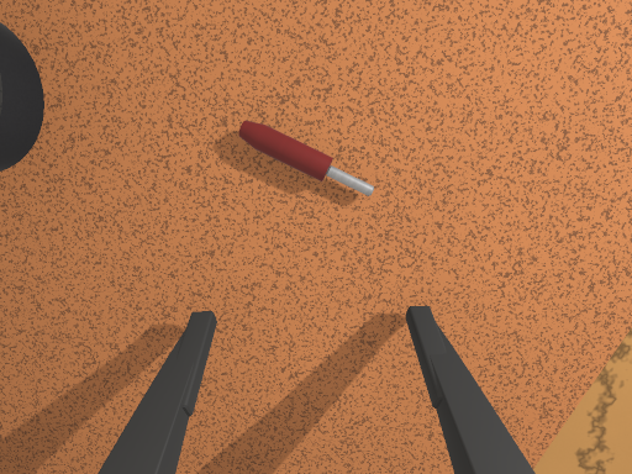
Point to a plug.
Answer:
(298, 154)

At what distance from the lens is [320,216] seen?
0.385 feet

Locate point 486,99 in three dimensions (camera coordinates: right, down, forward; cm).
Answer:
(6.1, -4.9, 10.8)

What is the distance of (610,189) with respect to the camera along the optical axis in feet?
0.36

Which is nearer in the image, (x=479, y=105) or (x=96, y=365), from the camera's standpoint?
(x=479, y=105)

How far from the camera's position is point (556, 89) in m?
0.11

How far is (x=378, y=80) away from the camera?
10.9 cm

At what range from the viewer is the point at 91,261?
125mm

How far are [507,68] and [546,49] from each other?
13mm

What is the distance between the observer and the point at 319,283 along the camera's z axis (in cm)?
12.1

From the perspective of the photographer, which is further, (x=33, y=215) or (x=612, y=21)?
(x=33, y=215)

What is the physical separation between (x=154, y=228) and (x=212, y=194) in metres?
0.03

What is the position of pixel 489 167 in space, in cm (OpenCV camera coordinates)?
(6.3, -2.5, 11.1)

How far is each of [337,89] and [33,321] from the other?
6.23 inches

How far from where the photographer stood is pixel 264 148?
0.11 m

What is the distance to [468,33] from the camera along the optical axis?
105 millimetres

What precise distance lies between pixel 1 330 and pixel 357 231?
0.521ft
